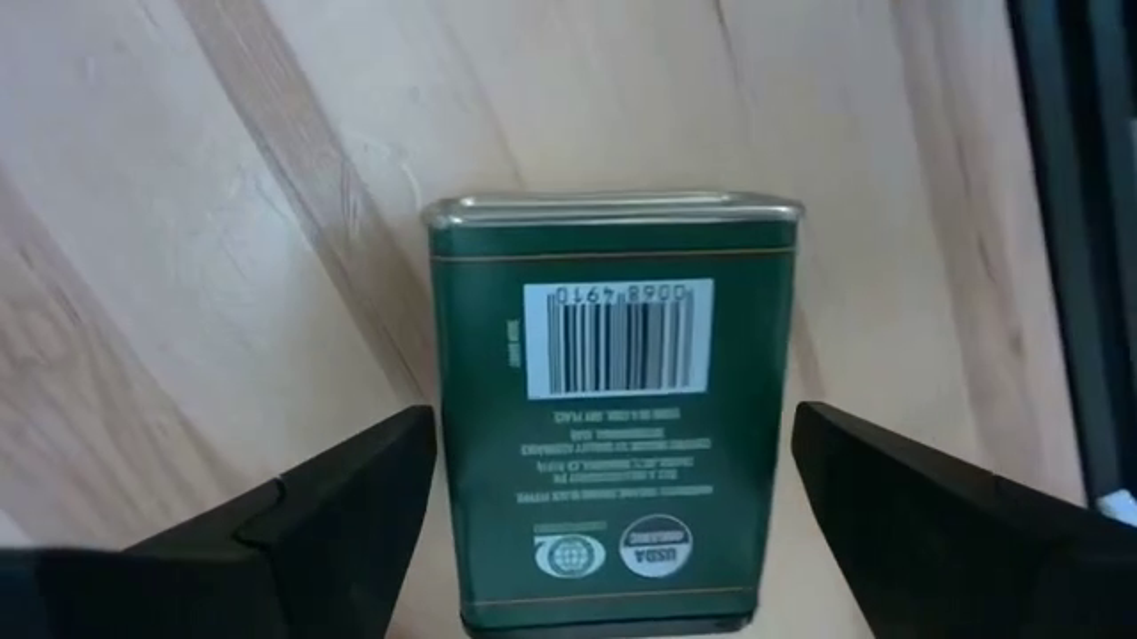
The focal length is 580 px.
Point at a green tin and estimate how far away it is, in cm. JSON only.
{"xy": [612, 409], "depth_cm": 9.2}
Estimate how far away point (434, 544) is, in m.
0.133
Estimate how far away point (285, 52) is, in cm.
10.2
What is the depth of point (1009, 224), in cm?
12.2
